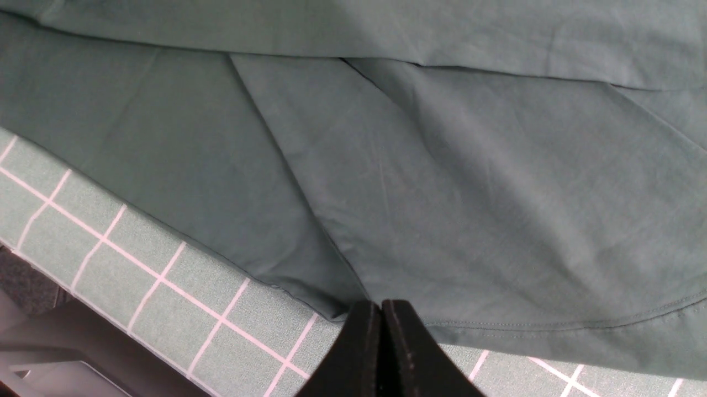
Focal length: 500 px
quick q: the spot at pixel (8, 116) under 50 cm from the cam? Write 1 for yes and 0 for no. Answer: 1
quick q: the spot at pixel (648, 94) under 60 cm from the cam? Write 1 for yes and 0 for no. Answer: 1
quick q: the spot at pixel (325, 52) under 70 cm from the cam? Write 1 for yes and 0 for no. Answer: 1
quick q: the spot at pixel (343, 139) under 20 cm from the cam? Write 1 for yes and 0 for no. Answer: 0
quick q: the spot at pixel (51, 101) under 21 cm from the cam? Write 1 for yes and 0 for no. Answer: 0
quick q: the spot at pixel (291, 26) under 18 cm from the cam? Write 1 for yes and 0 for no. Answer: 0
